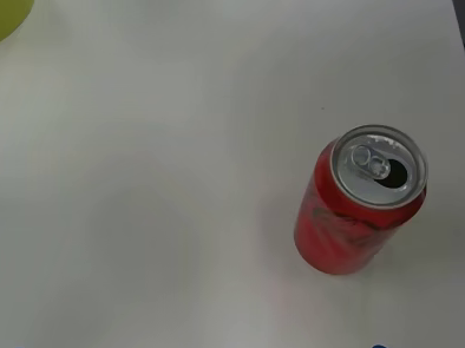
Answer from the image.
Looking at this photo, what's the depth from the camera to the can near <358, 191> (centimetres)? 26.0 centimetres
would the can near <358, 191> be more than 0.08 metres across no
